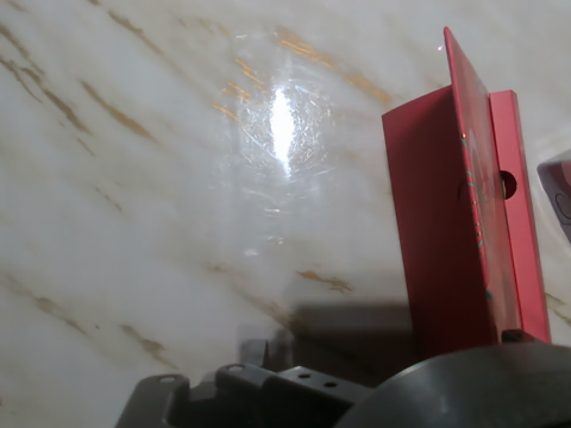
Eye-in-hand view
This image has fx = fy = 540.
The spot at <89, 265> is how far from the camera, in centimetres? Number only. 43
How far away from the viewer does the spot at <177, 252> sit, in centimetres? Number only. 43
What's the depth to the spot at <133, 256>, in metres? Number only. 0.43
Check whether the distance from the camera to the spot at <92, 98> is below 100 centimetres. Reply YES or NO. YES
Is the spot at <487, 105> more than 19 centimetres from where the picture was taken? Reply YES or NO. YES
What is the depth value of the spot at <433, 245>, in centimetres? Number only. 39
